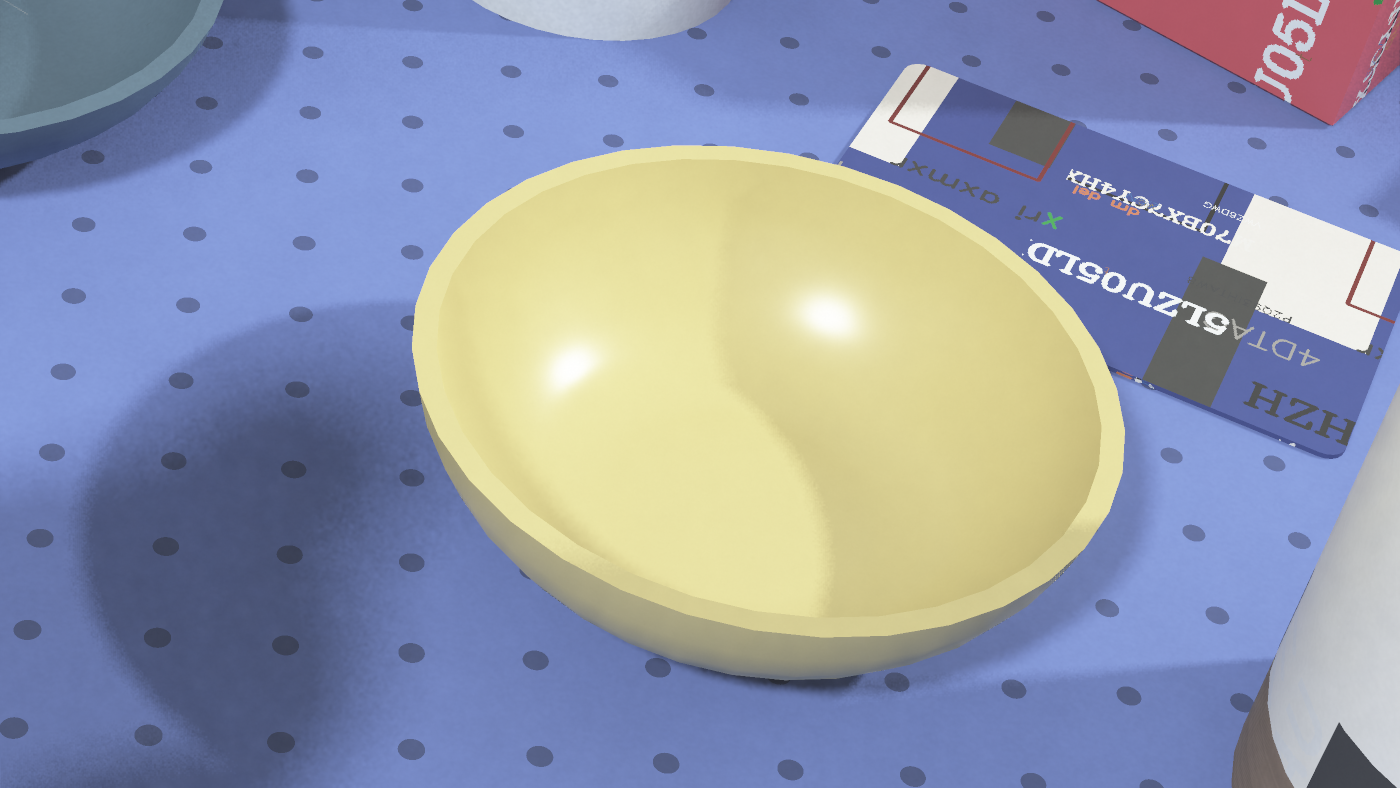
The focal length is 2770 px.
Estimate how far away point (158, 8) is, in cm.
40.6
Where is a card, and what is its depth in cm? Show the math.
Position in the image: (1155, 257)
Edges: (846, 151), (1379, 361)
Size in pixels = sqrt((1379 - 846)^2 + (361 - 151)^2) = 573 px
Actual size: about 8.6 cm
Depth = focal length * actual size / size in pixels = 2770 * 8.6 / 573 = 41.6 cm
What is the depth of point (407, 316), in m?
0.381
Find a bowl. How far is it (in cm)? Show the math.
Position in the image: (763, 409)
Edges: (419, 295), (1096, 530)
Size in pixels = sqrt((1096 - 419)^2 + (530 - 295)^2) = 717 px
Actual size: about 8.8 cm
Depth = focal length * actual size / size in pixels = 2770 * 8.8 / 717 = 34.0 cm
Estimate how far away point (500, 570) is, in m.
0.349
